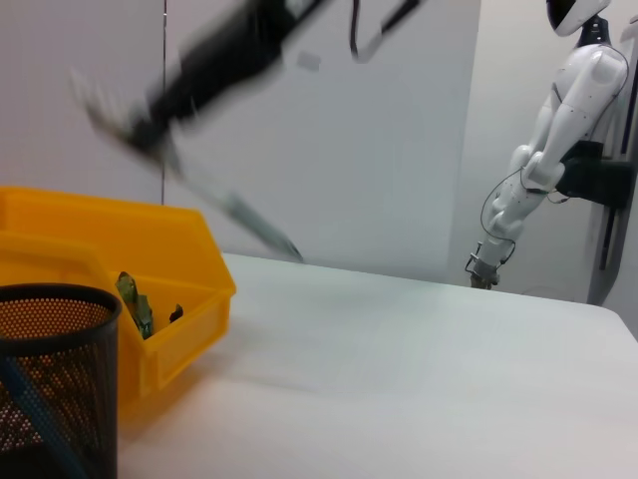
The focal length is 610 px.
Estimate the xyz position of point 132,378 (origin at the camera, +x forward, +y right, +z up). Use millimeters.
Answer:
(367, -108, -82)

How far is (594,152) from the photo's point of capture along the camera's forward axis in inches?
79.10

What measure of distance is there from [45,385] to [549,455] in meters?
0.31

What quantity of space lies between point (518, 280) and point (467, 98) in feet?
6.41

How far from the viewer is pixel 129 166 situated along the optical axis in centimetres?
83.8

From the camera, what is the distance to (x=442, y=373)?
515 millimetres

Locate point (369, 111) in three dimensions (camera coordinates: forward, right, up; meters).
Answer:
(0.782, 0.073, 0.168)

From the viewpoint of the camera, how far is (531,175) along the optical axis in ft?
6.23

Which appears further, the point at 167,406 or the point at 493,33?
the point at 493,33

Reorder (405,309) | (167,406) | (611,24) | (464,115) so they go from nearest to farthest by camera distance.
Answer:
(167,406)
(405,309)
(464,115)
(611,24)

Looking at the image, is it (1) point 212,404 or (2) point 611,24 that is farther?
(2) point 611,24

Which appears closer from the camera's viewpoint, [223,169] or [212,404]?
[212,404]

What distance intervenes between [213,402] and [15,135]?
610 millimetres

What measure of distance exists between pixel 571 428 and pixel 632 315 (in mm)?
1695

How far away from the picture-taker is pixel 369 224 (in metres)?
0.82

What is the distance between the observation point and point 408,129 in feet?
2.55

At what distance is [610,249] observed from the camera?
199.9 centimetres

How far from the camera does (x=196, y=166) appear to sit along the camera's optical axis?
33.44 inches

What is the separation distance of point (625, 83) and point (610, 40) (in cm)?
25.4

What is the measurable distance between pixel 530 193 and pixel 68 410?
5.979 ft

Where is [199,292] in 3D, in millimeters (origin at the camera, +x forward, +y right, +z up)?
(493, -91, -41)

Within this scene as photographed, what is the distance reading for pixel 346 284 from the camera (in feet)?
2.45

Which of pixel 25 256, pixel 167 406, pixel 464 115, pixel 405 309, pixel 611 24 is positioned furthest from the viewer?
pixel 611 24
